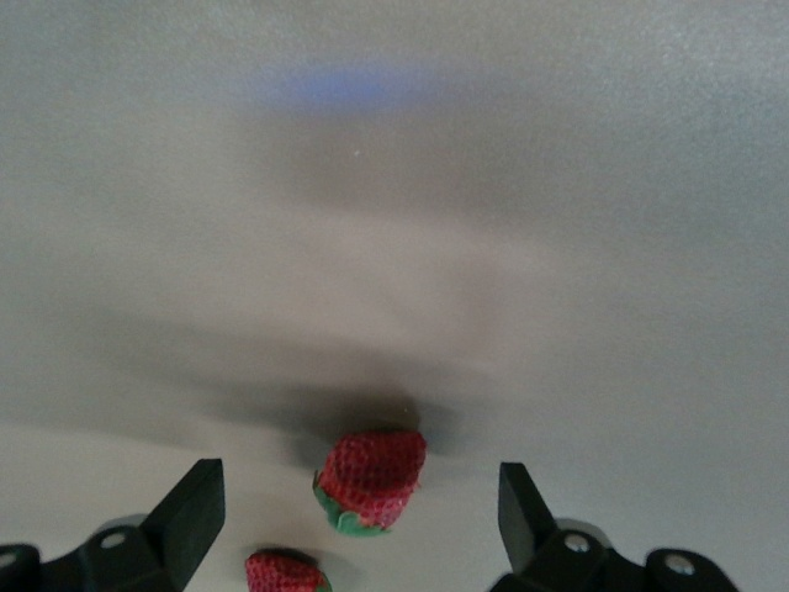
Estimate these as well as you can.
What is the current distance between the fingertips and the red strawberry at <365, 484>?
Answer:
1.4 centimeters.
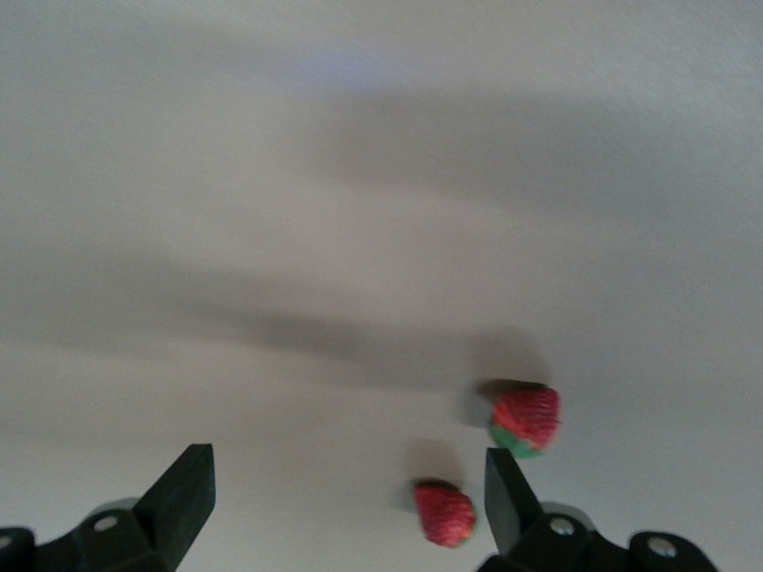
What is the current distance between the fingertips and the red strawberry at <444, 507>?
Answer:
11.9 centimeters.
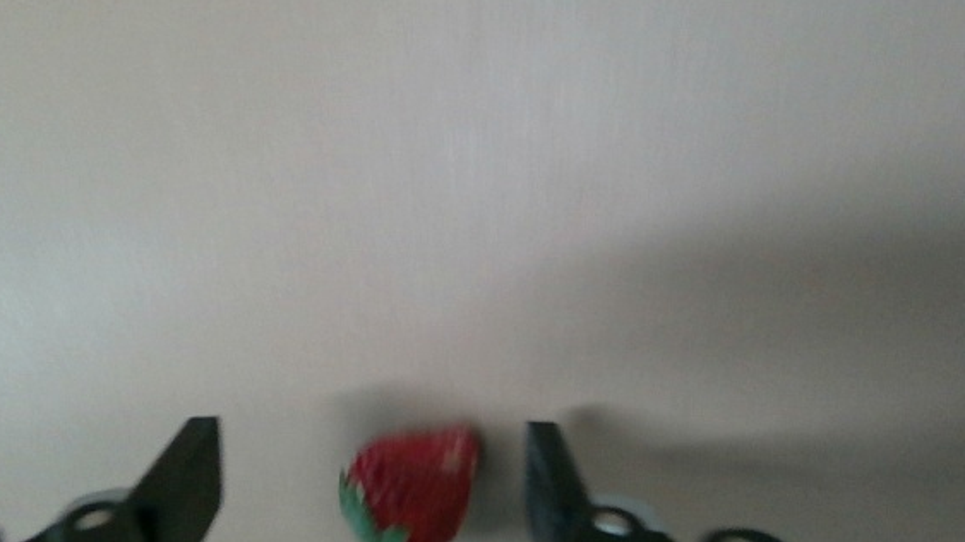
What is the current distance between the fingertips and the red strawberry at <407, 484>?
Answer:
1.5 centimeters.
